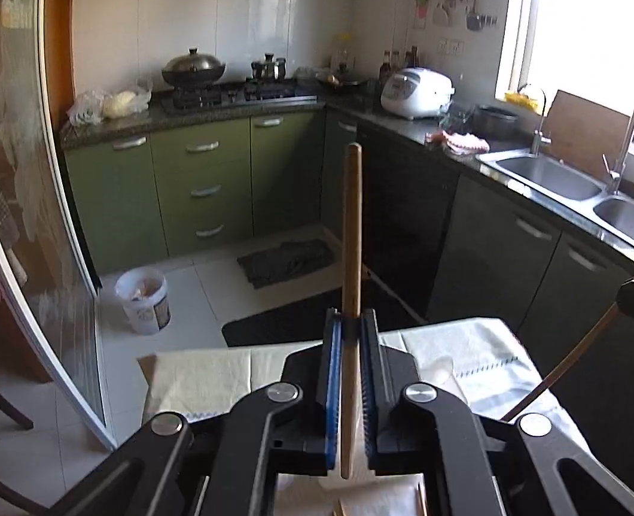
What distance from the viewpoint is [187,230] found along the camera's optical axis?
69.00 inches

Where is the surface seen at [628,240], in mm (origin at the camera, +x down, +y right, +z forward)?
(-30, 805, 704)

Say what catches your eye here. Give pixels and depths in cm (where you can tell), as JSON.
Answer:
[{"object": "sink counter", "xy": [561, 181], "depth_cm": 110.1}, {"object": "stove", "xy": [226, 91], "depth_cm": 174.3}, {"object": "curved glass sliding door", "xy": [23, 199]}, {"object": "wooden chopstick", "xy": [351, 222], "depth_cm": 13.1}]

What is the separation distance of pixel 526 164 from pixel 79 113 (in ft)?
6.303

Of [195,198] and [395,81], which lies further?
[195,198]

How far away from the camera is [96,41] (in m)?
1.433

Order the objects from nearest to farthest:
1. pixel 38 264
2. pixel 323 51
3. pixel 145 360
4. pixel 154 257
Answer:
pixel 145 360 → pixel 38 264 → pixel 154 257 → pixel 323 51

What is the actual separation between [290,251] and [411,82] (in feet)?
3.488

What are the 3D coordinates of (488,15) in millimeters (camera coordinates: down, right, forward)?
(-1116, 777, 1297)

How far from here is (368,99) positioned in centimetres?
172.8

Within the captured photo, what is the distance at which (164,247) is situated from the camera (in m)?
1.745

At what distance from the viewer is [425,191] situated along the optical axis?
1269 millimetres

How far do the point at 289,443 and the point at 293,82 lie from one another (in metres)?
2.139

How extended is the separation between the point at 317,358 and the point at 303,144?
1.785m

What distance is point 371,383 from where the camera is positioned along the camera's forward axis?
89 millimetres

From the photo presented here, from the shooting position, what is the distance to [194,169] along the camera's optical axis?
159.3 cm

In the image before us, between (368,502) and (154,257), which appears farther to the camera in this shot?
(154,257)

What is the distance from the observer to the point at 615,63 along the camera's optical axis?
3.107 ft
